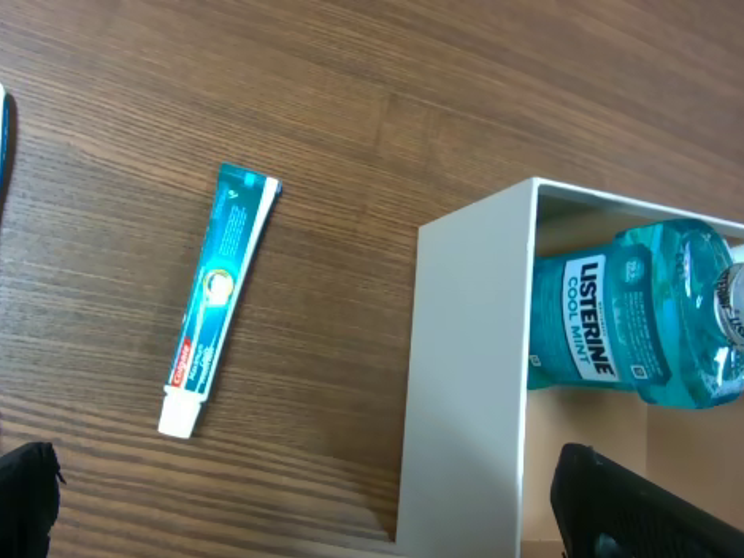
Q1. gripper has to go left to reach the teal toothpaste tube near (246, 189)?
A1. yes

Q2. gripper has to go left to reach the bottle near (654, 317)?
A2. no

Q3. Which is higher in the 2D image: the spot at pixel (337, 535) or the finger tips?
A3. the finger tips

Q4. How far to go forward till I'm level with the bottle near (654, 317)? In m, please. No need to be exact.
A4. 0.10 metres

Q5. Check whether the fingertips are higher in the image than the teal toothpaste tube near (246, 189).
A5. no

